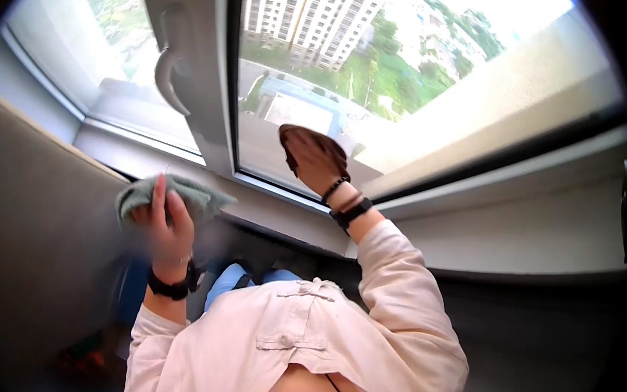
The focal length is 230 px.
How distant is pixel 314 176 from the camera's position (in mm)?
417

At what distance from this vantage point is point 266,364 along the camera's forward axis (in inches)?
6.59

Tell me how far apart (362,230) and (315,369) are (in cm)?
26.2

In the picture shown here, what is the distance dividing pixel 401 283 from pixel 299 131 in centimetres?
29.1

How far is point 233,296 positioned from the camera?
0.836 ft

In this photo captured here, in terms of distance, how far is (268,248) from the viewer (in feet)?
3.811

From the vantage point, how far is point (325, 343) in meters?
0.197

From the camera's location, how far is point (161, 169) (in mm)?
699

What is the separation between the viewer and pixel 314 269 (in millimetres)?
1223

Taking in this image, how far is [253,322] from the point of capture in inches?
8.42

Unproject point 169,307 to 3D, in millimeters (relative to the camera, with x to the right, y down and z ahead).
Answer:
(-213, 164, 255)

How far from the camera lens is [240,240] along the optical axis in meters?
1.140

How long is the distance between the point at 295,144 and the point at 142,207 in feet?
0.904

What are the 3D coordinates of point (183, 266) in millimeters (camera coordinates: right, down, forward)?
(-181, 96, 266)

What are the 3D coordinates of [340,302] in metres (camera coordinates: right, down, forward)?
(0.036, 0.134, 0.262)
